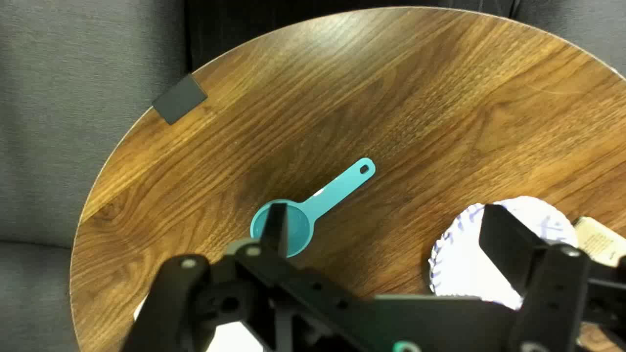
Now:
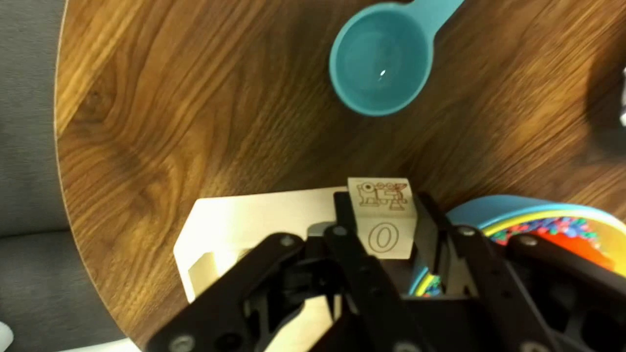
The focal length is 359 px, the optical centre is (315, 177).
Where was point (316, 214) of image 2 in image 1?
hidden
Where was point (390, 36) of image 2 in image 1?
[292, 213]
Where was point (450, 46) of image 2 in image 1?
[333, 220]
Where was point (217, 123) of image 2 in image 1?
[182, 235]
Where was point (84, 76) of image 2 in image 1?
[107, 194]
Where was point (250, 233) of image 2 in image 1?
hidden
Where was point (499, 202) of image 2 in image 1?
hidden
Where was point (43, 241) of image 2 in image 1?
[28, 252]
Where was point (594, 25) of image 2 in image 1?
[422, 225]
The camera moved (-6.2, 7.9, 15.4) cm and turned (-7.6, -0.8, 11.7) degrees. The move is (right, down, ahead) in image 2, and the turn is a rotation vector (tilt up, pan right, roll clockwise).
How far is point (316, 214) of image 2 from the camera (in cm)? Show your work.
Match in image 1: hidden, so can't triangulate
Depth ≈ 25.1 cm
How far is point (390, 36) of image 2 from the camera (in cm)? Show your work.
Match in image 1: (292, 213)
Lens distortion: small
Corrected for the turn = (292, 213) rotated by (7.6, 0.8, -11.7) degrees = (300, 169)
Shift in y = 169 - 36 = 133 px
Pixels from centre = 169 - 177 = -8 px
Depth = (focal length · move down - pixels from centre · move ahead) / shift = (359 · 7.9 - (-8) · 15.4) / 133 = (2836.1 - (-123.2)) / 133 = 2959.3 / 133 = 22.3 cm
